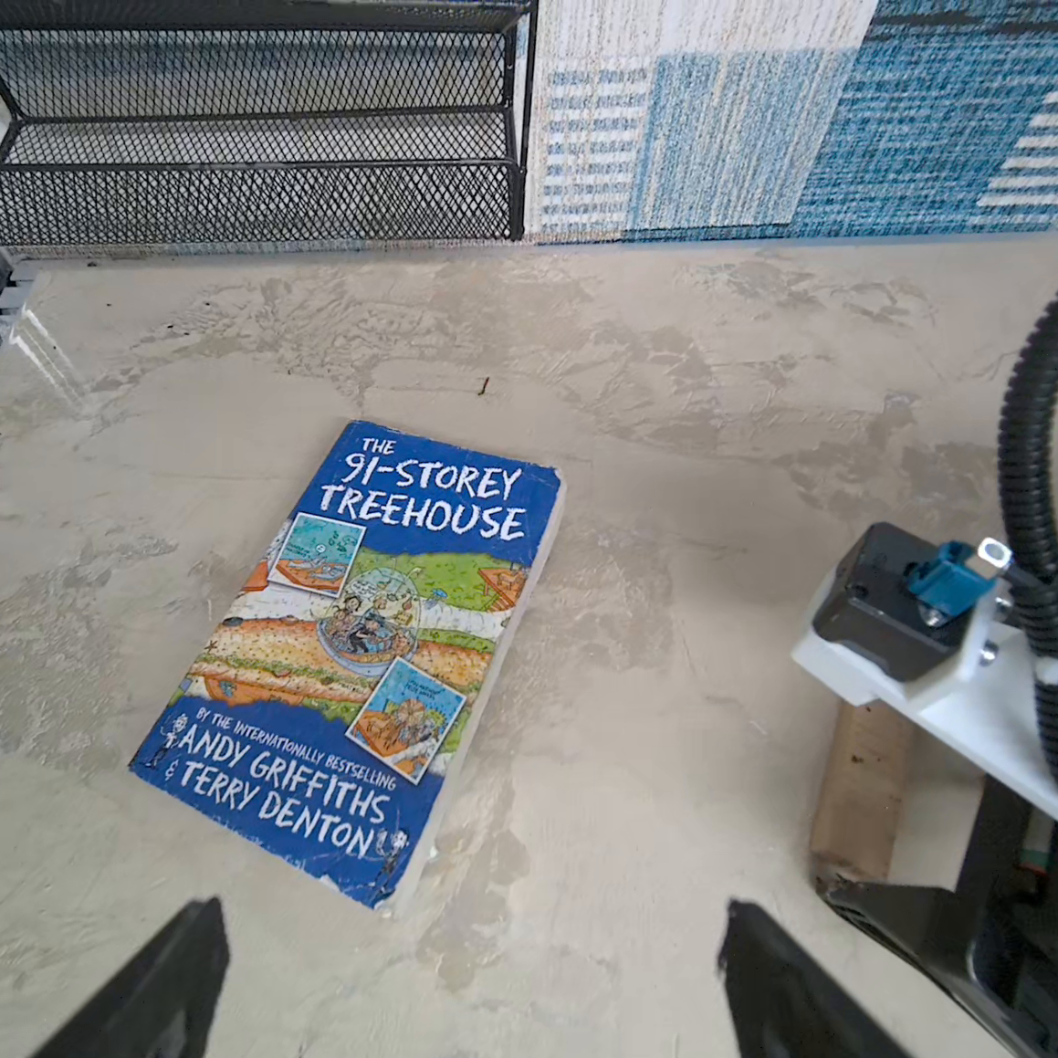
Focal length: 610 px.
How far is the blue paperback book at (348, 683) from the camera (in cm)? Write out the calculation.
Actual span ≈ 19.4 cm
Opposite edges: (259, 845), (477, 452)
Span in pixels = √((477 − 259)² + (845 − 452)²) = 449 px
Distance from the camera = focal length × actual span / span in pixels = 610 × 19.4 / 449 = 26.4 cm
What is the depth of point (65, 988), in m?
0.24
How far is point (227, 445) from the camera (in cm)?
37.5
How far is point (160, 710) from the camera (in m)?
0.30
